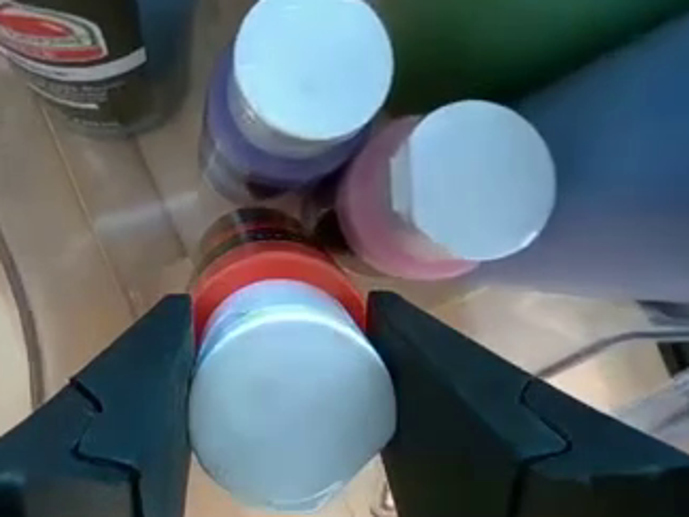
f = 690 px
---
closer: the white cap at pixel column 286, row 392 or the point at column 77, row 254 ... the white cap at pixel column 286, row 392
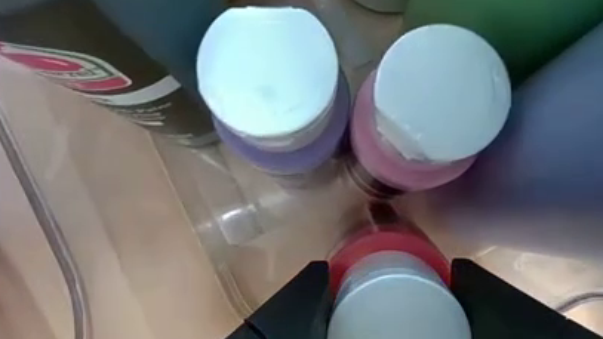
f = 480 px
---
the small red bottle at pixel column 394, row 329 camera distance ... 8 centimeters
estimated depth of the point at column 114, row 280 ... 20 centimeters
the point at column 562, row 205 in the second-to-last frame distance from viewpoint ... 13 centimeters
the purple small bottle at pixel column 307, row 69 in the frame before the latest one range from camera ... 11 centimeters
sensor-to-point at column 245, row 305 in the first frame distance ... 9 centimeters
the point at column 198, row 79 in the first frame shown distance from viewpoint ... 21 centimeters
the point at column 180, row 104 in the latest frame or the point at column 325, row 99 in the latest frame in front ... the point at column 325, row 99 in the latest frame
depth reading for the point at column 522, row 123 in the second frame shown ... 10 centimeters
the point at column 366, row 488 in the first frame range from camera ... 22 centimeters
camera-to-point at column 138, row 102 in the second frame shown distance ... 12 centimeters
